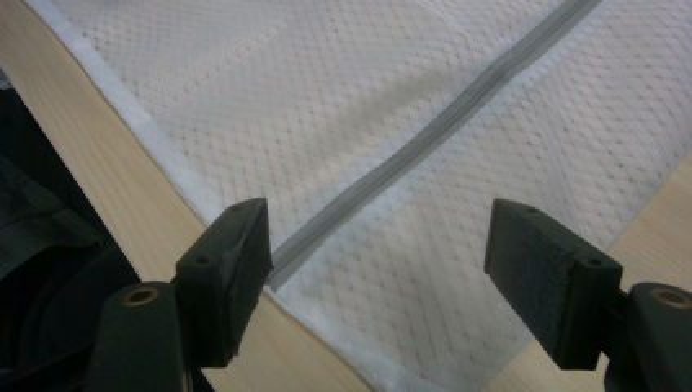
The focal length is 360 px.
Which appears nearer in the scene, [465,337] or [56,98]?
[465,337]

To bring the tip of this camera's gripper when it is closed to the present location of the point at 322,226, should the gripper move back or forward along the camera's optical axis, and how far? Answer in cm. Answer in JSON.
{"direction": "forward", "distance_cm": 4.4}

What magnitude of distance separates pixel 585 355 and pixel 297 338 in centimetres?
9.8

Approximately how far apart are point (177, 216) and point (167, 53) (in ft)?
0.357

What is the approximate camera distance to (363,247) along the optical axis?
151mm

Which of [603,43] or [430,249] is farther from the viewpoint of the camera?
[603,43]

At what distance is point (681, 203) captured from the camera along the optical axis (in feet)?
0.479

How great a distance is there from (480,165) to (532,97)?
48mm

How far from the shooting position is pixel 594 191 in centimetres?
15.1

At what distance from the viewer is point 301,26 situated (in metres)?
0.209

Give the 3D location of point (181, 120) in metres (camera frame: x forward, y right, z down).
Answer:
(0.189, -0.087, -0.040)

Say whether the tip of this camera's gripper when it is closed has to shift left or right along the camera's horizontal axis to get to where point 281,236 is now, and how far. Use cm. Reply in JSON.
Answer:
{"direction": "left", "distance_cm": 3.7}

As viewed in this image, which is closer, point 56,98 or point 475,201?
point 475,201

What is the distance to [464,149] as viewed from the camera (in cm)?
16.6

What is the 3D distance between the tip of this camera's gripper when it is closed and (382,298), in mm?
45

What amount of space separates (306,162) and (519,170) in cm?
9.8

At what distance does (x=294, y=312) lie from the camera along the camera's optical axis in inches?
5.61

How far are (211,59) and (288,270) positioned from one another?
135mm

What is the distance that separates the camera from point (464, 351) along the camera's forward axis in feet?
0.428

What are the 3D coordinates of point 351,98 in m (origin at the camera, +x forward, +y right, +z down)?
(0.183, 0.003, -0.050)

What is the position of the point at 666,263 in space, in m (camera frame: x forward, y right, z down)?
(0.137, 0.125, 0.026)

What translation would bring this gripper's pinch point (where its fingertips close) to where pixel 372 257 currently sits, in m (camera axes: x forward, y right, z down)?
(0.036, 0.003, 0.019)

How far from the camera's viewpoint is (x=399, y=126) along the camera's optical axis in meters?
0.174

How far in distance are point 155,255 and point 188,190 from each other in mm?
33

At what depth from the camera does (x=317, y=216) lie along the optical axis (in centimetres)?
15.8
